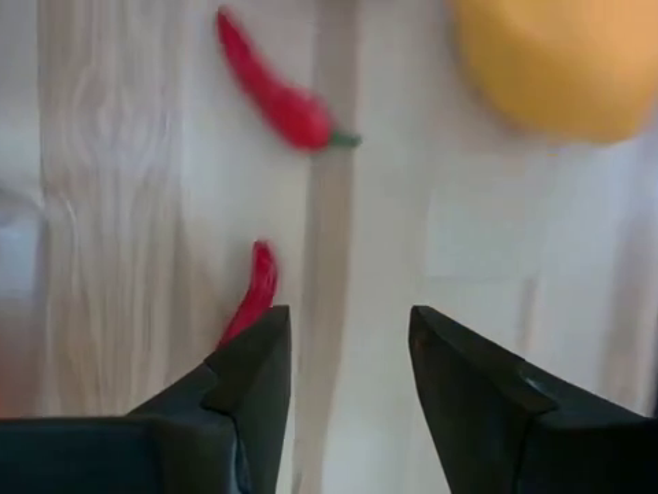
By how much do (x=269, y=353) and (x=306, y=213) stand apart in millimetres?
83

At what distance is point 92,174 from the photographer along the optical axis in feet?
0.479

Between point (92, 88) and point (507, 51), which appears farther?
point (92, 88)

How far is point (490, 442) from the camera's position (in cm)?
6.9

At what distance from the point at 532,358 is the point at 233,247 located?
121 mm

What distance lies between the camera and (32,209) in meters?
0.145

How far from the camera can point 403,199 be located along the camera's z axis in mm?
159

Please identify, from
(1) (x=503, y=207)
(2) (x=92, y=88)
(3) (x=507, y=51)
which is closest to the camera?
(3) (x=507, y=51)

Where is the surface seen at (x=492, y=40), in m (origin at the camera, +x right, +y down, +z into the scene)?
(0.045, -0.057, 0.124)

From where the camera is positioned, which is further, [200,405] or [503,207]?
[503,207]

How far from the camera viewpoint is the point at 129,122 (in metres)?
0.145

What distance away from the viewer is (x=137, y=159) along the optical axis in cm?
14.7

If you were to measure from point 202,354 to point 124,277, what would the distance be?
3.9cm

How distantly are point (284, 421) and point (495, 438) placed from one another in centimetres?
4.4

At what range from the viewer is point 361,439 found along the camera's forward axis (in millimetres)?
170

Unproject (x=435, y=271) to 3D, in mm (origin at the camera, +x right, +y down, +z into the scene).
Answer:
(39, 9, 164)

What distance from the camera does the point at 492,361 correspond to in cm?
7.6
